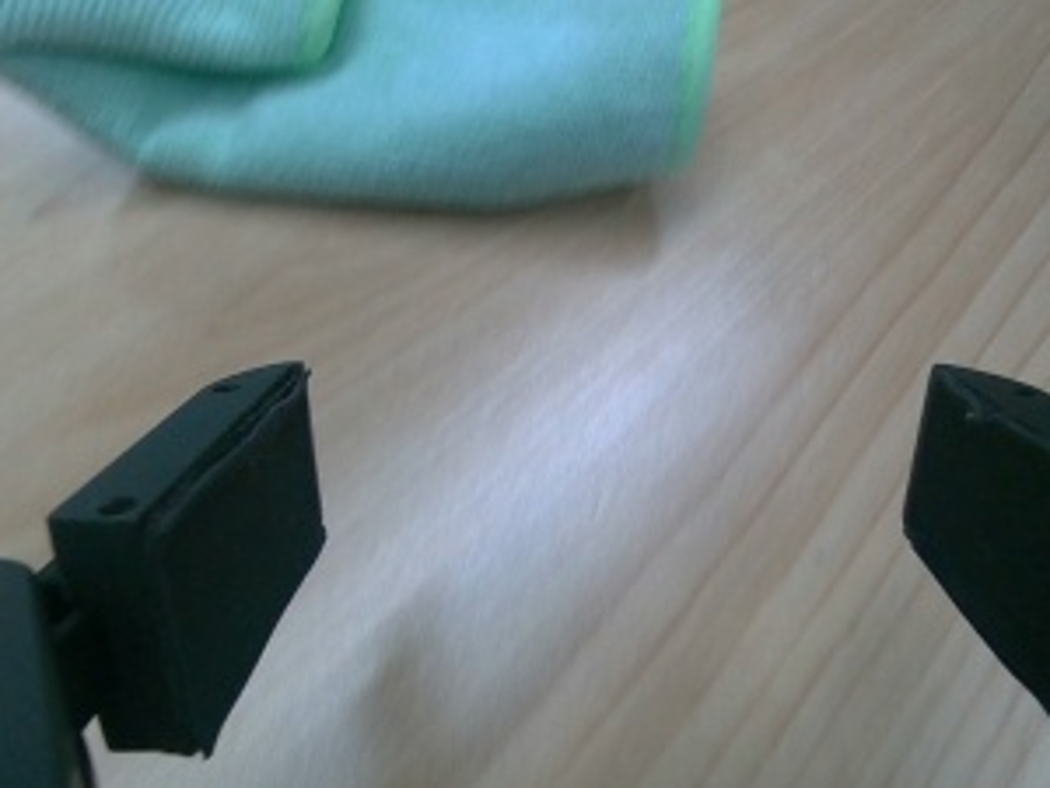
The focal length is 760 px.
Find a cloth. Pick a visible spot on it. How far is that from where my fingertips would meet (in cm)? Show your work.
Where the fingertips would meet: at (600, 384), depth: about 10.8 cm
Cloth: at (404, 82), depth: about 17.4 cm
Ahead = object depth - fingertip depth = 17.4 - 10.8 = 6.6 cm
Right of the fingertips: about -4.2 cm
Down from the fingertips: about -7.2 cm
Total distance = sqrt(ahead^2 + right^2 + down^2) = sqrt(6.6^2 + (-4.2)^2 + (-7.2)^2) = 10.6 cm
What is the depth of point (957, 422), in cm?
9.1
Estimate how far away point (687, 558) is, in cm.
15.0
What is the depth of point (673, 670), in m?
0.14
